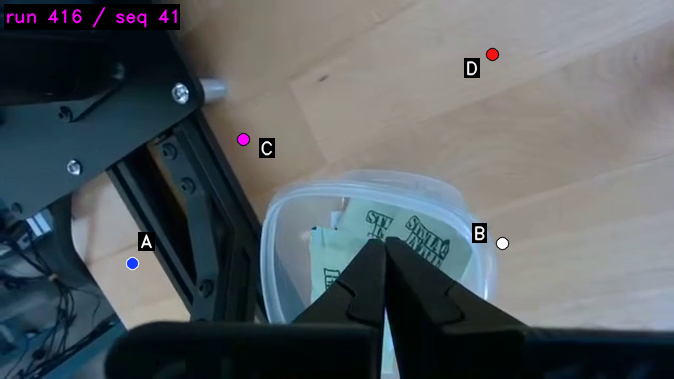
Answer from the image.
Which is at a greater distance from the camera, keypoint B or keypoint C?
Looks like keypoint C.
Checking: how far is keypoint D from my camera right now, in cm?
The camera is 14.2 centimetres from keypoint D.
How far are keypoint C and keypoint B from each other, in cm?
Just about 14.8 centimetres.
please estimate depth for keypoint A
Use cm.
The depth is 27.1 centimetres.
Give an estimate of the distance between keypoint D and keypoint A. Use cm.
28.9 centimetres or so.
